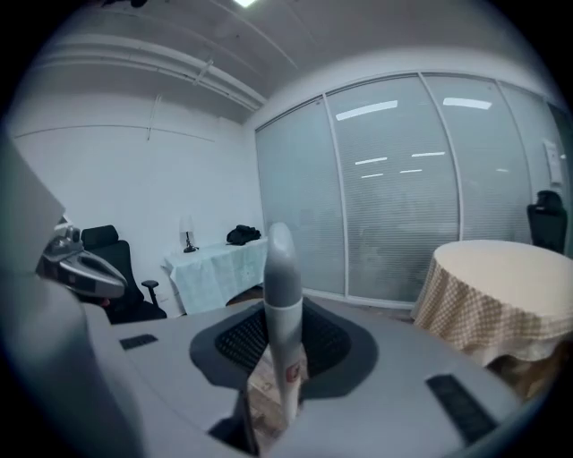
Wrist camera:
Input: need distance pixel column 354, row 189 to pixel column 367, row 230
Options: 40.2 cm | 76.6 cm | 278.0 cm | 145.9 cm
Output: 40.2 cm
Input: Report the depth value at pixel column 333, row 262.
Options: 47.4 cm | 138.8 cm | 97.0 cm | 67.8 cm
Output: 138.8 cm
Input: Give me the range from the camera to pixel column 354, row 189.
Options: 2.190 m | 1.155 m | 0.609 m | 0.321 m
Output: 1.155 m
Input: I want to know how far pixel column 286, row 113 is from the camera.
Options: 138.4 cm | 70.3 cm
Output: 138.4 cm
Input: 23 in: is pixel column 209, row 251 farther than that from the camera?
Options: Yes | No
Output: Yes
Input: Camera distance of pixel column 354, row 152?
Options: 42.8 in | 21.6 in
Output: 42.8 in
